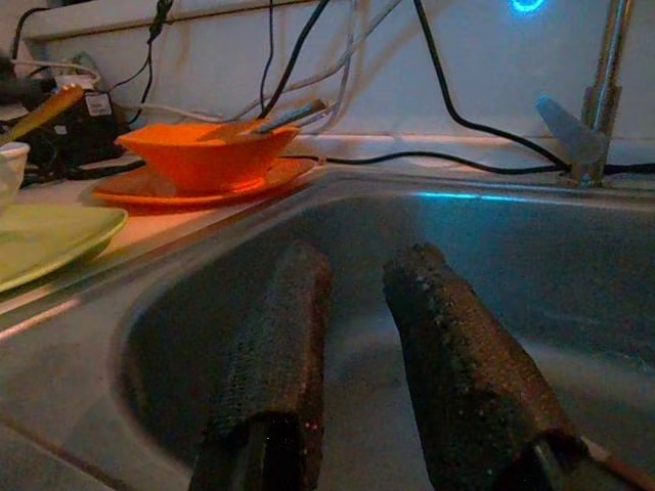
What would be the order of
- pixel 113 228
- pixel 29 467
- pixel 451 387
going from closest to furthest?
pixel 451 387, pixel 29 467, pixel 113 228

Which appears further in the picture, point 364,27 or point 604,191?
point 364,27

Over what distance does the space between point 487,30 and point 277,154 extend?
24.4 cm

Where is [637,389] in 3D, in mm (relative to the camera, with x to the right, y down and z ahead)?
(266, 123, 352)

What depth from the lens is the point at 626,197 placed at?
0.34 m

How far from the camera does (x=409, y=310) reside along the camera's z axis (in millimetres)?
85

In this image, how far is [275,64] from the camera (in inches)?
20.16

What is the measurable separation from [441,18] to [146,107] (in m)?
0.45

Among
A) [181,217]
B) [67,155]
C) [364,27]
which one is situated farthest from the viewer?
[67,155]

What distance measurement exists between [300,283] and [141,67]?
68.9 centimetres

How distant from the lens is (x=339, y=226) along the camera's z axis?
398 mm

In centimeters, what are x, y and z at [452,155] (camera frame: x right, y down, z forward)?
(14.1, -9.9, 45.7)

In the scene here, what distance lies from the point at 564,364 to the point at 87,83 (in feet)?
2.38

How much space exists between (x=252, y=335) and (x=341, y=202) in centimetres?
33.9

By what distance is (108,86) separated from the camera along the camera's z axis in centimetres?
68.5

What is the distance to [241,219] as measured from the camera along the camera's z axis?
1.112 ft

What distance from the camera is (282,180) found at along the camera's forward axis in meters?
0.40

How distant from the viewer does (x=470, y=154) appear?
447 mm

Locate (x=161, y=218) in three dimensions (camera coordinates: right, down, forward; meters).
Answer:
(-0.136, -0.022, 0.342)

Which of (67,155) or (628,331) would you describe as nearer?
(628,331)

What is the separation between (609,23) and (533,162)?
5.12 inches

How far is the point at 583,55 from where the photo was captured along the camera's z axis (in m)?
0.38
